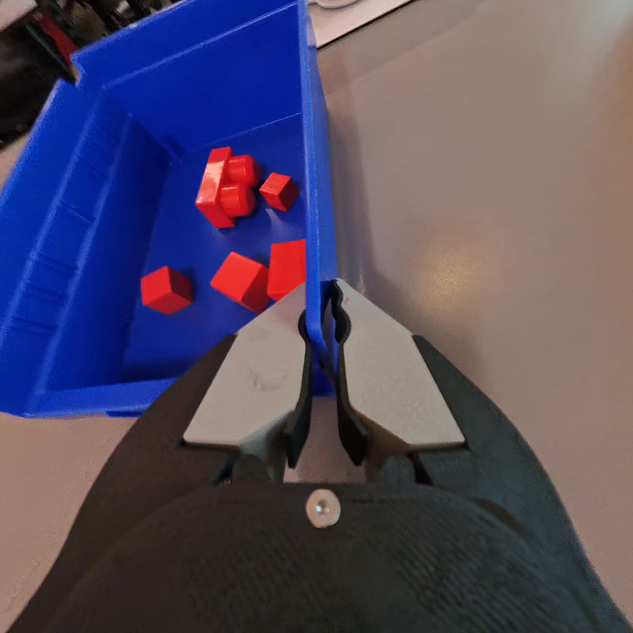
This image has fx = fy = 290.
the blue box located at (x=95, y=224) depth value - 23 centimetres
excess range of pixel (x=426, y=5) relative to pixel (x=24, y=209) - 9 centimetres
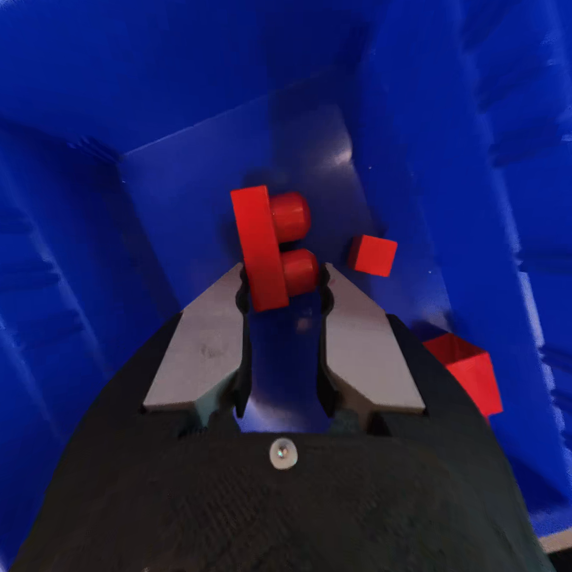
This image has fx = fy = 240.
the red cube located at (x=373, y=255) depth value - 14 centimetres
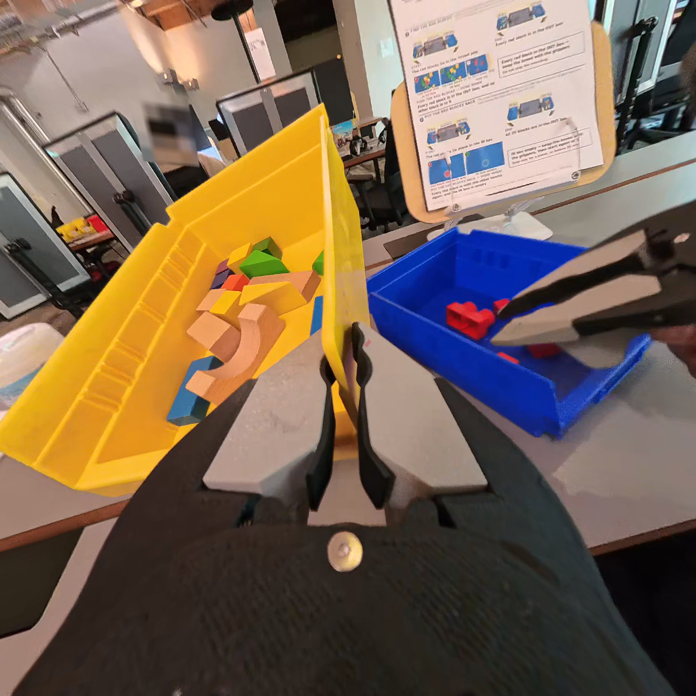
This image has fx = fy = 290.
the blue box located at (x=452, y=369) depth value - 36 centimetres
